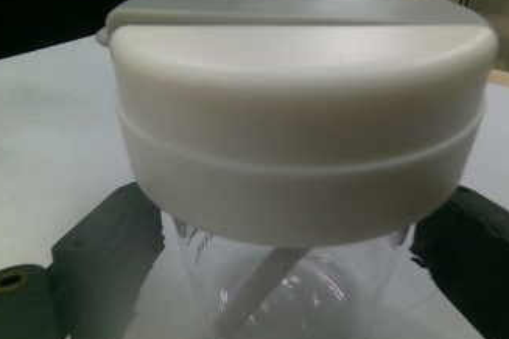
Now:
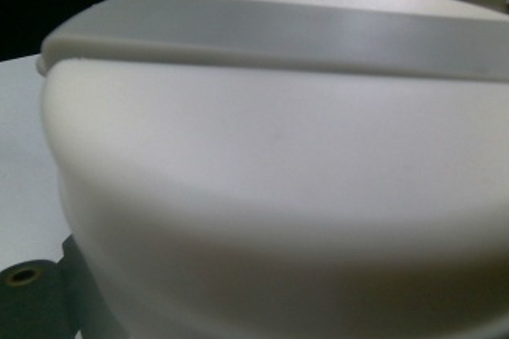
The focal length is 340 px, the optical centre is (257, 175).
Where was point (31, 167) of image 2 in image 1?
[85, 107]
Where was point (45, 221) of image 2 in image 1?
[105, 132]
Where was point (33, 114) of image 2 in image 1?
[73, 80]
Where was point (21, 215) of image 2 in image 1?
[88, 130]
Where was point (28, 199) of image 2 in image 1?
[89, 123]
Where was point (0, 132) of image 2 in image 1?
[54, 92]
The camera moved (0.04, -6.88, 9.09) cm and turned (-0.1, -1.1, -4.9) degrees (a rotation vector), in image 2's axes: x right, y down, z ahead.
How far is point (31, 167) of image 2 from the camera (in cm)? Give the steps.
Same point in image 1: (85, 107)
Lens distortion: small
Corrected for the turn = (85, 107) rotated by (0.1, 1.1, 4.9) degrees = (99, 93)
Parallax in y = 93 - 167 = -74 px
Pixels from centre = 93 - 175 = -82 px
Depth = (focal length * move down - pixels from centre * move ahead) / parallax = (340 * (-6.88) - (-82) * 9.09) / (-74) = (-2339.2 - (-745.38)) / (-74) = -1593.82 / (-74) = 21.5 cm
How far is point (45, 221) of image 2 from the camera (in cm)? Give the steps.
Same point in image 1: (105, 132)
Lens distortion: small
Corrected for the turn = (105, 132) rotated by (0.1, 1.1, 4.9) degrees = (117, 119)
Parallax in y = 119 - 221 = -102 px
Pixels from centre = 119 - 175 = -56 px
Depth = (focal length * move down - pixels from centre * move ahead) / parallax = (340 * (-6.88) - (-56) * 9.09) / (-102) = (-2339.2 - (-509.04)) / (-102) = -1830.16 / (-102) = 17.9 cm
